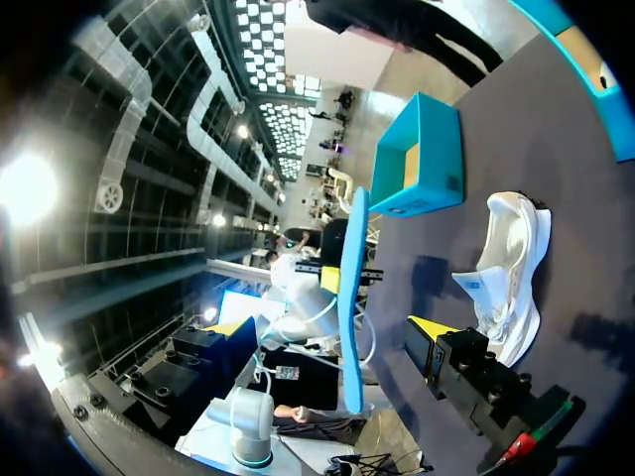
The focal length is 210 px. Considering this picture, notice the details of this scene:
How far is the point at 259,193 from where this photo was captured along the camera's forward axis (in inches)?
308.19

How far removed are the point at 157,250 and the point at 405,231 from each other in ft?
20.685

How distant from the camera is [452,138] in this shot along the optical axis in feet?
1.419

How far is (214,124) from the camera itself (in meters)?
5.025

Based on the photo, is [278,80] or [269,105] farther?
[269,105]

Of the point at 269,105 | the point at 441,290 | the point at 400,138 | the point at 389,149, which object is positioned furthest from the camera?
the point at 269,105

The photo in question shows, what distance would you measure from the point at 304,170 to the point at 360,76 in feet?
13.123

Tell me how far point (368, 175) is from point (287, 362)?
4.079 m

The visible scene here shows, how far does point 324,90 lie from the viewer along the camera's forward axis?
5.734m

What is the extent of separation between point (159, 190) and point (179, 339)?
5.985 metres

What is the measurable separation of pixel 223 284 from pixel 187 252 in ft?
6.457

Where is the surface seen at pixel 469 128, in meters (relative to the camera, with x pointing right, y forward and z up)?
(0.365, 0.399, 0.305)

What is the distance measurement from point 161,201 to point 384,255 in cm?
585.5

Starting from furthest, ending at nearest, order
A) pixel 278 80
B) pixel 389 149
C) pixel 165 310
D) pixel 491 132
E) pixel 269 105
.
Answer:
pixel 269 105, pixel 278 80, pixel 165 310, pixel 389 149, pixel 491 132

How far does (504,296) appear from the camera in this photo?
186mm

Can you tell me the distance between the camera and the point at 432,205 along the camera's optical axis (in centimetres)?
52.2

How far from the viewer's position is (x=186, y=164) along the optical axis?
4.641 meters

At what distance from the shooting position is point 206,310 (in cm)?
648.4

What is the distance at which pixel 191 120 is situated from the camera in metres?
3.861

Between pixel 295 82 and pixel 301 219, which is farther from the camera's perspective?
pixel 301 219

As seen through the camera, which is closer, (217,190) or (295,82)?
(295,82)

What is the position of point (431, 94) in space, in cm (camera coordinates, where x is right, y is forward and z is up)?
(124.9, 190.3, 187.2)

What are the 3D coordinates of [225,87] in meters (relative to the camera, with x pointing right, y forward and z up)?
(-3.268, 4.487, 4.830)
